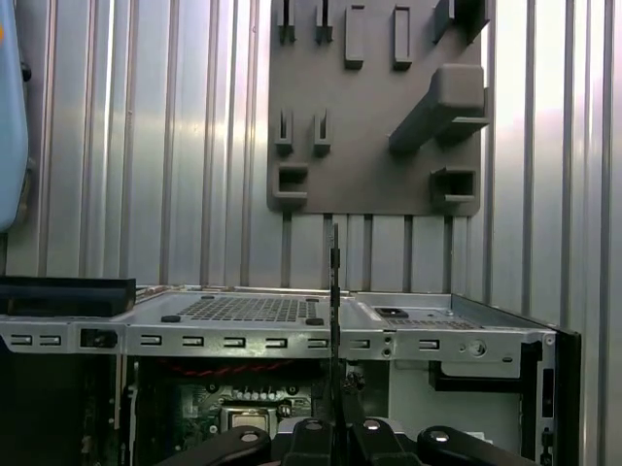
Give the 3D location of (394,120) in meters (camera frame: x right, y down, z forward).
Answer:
(0.081, -0.113, 0.371)

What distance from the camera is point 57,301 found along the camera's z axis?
22.7 cm

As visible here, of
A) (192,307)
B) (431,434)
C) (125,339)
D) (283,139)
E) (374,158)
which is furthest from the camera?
(374,158)

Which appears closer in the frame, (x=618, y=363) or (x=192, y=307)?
(x=192, y=307)

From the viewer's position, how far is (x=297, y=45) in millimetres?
372

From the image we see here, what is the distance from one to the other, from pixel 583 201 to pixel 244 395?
0.381m

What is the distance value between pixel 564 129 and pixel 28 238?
53.7cm

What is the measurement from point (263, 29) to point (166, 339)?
0.313 metres

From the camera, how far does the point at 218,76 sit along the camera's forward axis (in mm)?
375

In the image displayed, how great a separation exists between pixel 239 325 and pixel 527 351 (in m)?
0.158

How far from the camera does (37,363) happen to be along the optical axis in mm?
302

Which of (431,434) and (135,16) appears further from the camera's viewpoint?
(135,16)

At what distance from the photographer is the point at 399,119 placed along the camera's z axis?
37.1 centimetres

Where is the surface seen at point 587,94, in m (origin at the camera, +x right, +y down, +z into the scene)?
(0.279, -0.144, 0.382)

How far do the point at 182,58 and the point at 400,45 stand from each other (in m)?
0.212

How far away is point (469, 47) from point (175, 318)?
36.5 cm

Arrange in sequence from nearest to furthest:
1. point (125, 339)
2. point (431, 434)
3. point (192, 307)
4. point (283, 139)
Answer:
point (431, 434)
point (125, 339)
point (192, 307)
point (283, 139)

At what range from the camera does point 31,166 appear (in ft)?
1.150

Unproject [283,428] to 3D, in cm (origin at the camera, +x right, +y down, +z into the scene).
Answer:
(-0.8, 5.7, 11.4)

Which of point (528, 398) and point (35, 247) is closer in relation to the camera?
point (528, 398)

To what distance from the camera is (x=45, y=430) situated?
0.312 metres

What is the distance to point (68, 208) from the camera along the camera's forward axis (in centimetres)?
37.0

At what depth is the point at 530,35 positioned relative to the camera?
0.382m
